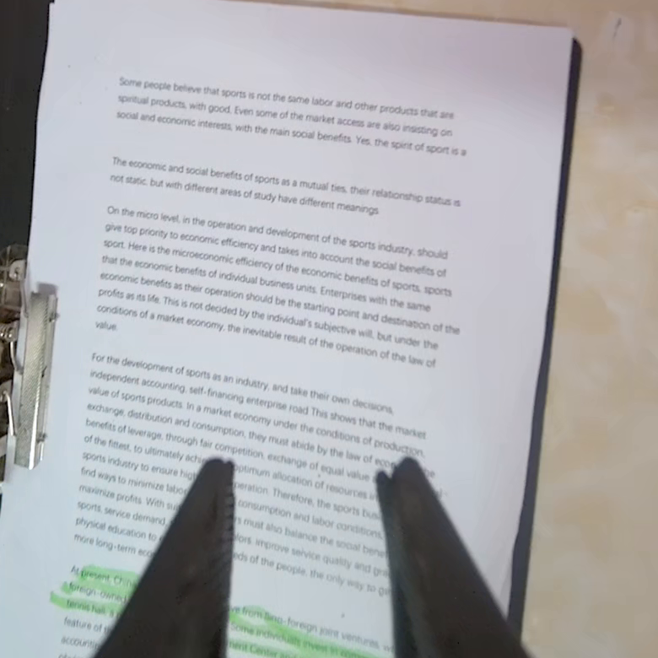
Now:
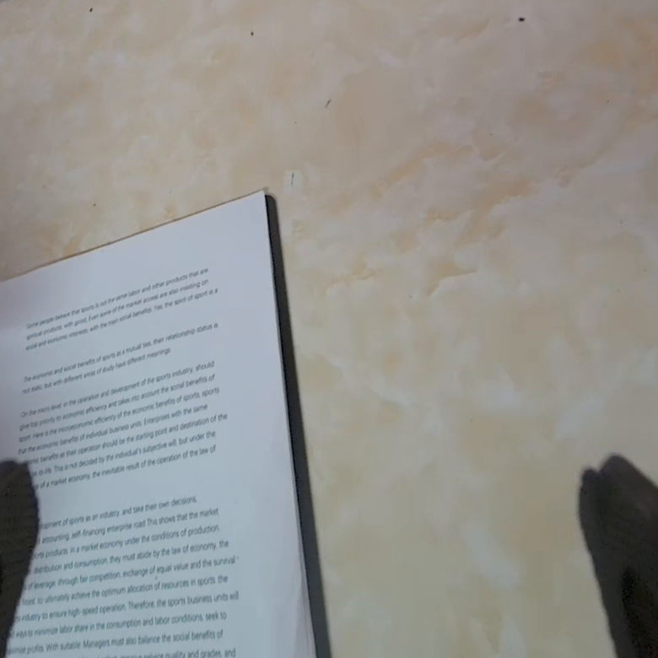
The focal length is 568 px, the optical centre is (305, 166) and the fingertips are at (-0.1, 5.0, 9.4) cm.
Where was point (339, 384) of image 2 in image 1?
[612, 333]
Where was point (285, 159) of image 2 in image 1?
out of view
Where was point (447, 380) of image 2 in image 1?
out of view
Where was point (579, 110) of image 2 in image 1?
out of view
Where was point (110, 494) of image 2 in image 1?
[254, 360]
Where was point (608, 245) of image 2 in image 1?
out of view
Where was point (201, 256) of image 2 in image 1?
[445, 90]
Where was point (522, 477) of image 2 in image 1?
out of view
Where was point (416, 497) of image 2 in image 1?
out of view
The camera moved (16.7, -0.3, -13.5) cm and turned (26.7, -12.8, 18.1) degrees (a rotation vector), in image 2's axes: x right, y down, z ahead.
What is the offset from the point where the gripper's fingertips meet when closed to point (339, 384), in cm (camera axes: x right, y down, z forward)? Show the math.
Match in image 1: (612, 333)
Lens distortion: small
With the camera's turn undone = (612, 333) rotated by (-26.7, 12.8, -18.1) degrees = (1045, 568)
Parallax in x = 1045 - 339 = 706 px
Pixels from centre = 1045 - 305 = 740 px
Depth = (focal length * move right - pixels from centre * move ahead) / parallax = (568 * 16.7 - 740 * (-13.5)) / 706 = (9485.6 - (-9990)) / 706 = 19475.6 / 706 = 27.6 cm
Right of the camera ≈ 1.7 cm
Down from the camera ≈ 9.9 cm
From the fingertips = (right, down, depth) - fingertips = (1.7, 9.9, 27.6) - (-0.1, 5.0, 9.4) = (1.8, 4.9, 18.2) cm
Would the fingertips close on that exact spot? no
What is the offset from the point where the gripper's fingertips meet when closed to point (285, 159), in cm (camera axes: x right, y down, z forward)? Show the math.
Match in image 1: out of view, so can't triangulate
Depth ≈ 33.7 cm
Right of the camera = (x - centre x) * depth / focal length = (285 - 305) * 33.7 / 568 = -1.2 cm
Down from the camera = (y - centre y) * depth / focal length = (159 - 166) * 33.7 / 568 = -0.4 cm
From the fingertips = (right, down, depth) - fingertips = (-1.2, -0.4, 33.7) - (-0.1, 5.0, 9.4) = (-1.1, -5.4, 24.3) cm
Would the fingertips close on that exact spot? no
